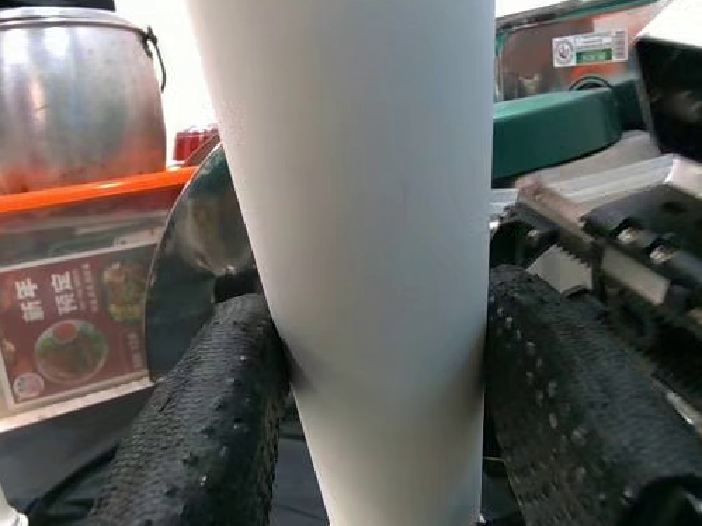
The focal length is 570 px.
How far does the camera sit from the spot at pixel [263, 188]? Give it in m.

0.07 meters

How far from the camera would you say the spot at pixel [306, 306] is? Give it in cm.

8 centimeters

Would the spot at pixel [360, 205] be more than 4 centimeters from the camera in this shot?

yes

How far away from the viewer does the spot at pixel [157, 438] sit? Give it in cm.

6 centimeters

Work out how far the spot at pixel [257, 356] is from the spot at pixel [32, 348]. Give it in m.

0.76 meters

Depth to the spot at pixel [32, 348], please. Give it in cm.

72 centimeters

